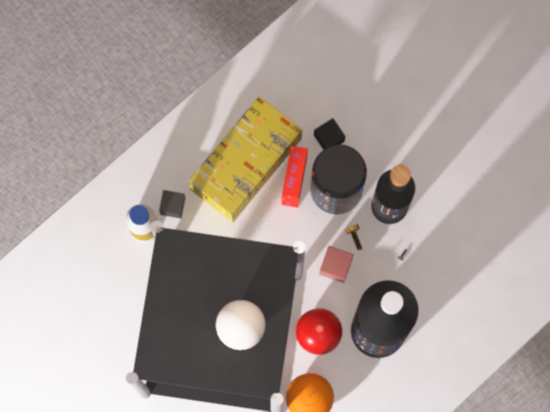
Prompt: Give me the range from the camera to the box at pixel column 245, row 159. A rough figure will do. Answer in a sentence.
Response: Looking through the camera, the box at pixel column 245, row 159 is about 254 centimetres away.

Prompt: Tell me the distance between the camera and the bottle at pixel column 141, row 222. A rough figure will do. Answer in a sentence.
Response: The bottle at pixel column 141, row 222 sits 248 centimetres from the camera.

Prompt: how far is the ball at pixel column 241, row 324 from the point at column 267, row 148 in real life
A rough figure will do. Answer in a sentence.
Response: As the crow flies, the point at column 267, row 148 to the ball at pixel column 241, row 324 is 40 centimetres.

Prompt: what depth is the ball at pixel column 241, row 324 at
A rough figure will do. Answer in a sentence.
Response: The z-distance from the camera to the ball at pixel column 241, row 324 is 224 centimetres.

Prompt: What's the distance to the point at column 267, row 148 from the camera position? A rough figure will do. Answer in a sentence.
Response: From where the picture was taken, the point at column 267, row 148 is about 255 centimetres away.

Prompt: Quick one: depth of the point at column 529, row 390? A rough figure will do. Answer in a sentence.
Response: The estimated depth of the point at column 529, row 390 from the camera is 335 centimetres.

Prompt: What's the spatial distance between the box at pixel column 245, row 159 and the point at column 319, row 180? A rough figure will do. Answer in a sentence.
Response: From the box at pixel column 245, row 159 to the point at column 319, row 180 it is 15 centimetres.

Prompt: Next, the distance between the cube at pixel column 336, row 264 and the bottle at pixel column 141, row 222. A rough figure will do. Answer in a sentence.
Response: The straight-line distance between the cube at pixel column 336, row 264 and the bottle at pixel column 141, row 222 is 32 centimetres.

